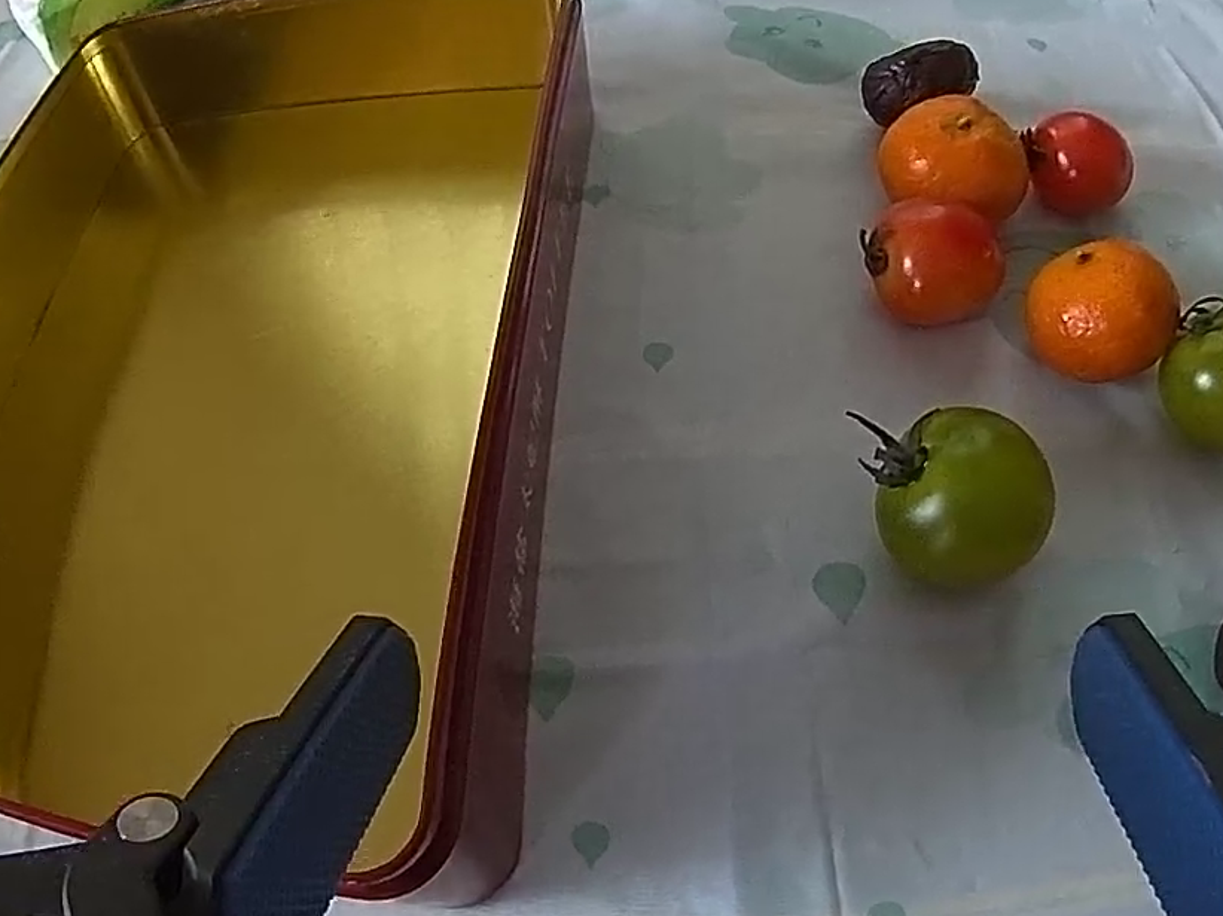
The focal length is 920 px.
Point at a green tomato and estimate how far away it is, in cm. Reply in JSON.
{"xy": [964, 482], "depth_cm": 17.3}
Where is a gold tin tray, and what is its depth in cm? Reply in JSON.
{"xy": [220, 381], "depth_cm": 21.7}
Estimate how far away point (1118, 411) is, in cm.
21.8
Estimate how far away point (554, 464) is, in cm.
20.7
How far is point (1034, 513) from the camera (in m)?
0.17
